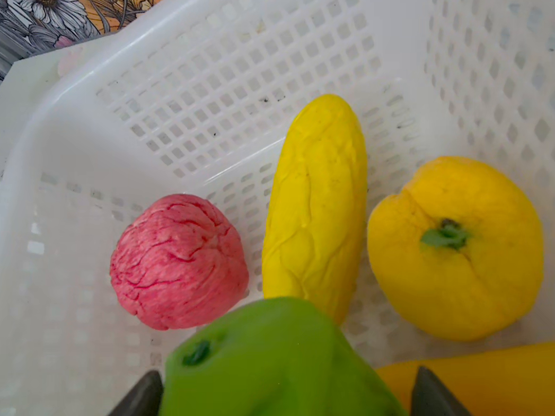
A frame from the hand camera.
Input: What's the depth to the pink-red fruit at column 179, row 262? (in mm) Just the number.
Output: 180
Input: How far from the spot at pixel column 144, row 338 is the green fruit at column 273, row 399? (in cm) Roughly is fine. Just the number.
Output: 17
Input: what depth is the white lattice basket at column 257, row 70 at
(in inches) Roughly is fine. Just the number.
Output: 9
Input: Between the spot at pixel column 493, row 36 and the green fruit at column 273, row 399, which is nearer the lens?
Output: green fruit at column 273, row 399
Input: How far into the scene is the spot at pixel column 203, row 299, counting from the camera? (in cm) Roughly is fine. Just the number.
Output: 19
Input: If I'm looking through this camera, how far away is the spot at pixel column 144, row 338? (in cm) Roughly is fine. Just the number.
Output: 22
